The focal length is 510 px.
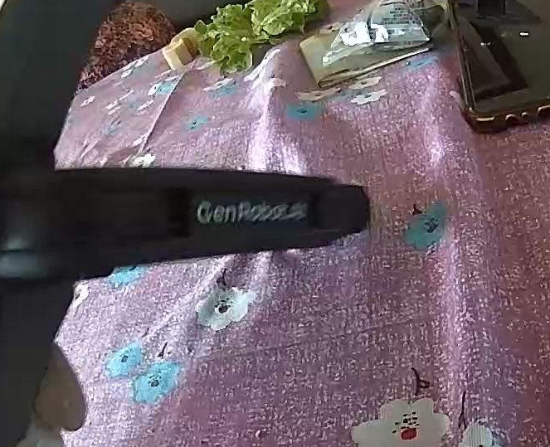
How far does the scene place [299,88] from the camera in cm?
33.6

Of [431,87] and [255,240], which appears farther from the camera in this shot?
[431,87]

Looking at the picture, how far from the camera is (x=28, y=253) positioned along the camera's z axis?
79 millimetres

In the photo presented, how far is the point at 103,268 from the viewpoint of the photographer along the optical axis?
8.6cm

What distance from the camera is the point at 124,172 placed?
88mm

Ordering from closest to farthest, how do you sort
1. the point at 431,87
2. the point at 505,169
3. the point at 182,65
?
the point at 505,169 → the point at 431,87 → the point at 182,65

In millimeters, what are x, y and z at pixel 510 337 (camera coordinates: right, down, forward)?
(65, 30, 127)

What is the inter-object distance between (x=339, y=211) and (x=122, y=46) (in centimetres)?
97.8

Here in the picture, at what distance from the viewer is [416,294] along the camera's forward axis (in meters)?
0.164

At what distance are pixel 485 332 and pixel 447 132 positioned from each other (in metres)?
0.106

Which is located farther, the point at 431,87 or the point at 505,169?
the point at 431,87

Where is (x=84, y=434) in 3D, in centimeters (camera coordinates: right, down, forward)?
(-8.2, 8.2, 18.8)

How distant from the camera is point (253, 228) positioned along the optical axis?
4.12 inches

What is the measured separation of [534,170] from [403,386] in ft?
0.359

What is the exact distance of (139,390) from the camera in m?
0.192

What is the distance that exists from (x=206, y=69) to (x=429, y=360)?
0.449 m

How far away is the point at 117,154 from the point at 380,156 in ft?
0.866

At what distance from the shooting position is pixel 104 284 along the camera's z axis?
0.269 m

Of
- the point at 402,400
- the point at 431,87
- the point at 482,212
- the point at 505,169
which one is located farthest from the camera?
the point at 431,87

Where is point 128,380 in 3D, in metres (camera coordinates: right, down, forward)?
(-0.063, 0.062, 0.201)

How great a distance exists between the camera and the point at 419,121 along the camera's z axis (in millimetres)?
245

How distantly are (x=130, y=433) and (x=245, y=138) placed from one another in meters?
0.198
